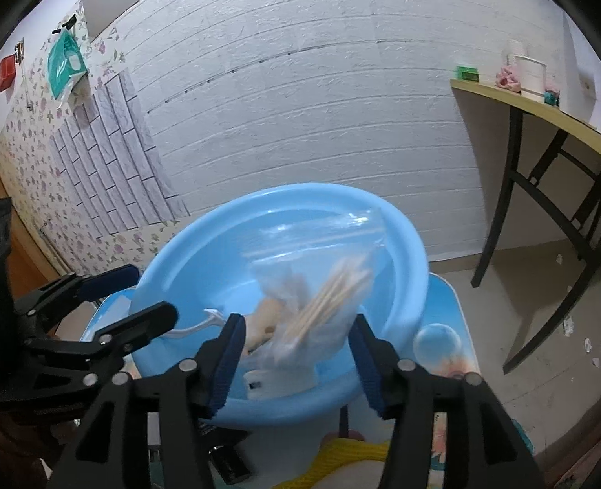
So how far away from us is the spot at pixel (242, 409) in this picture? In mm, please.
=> Looks like 95 mm.
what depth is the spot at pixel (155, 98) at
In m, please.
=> Looks like 0.518 m.
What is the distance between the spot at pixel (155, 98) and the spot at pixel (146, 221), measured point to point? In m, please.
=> ~0.492 m
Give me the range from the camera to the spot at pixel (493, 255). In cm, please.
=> The depth is 79.4 cm.
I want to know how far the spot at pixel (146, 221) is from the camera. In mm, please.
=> Estimated at 820 mm.
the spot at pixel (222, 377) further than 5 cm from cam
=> Yes.
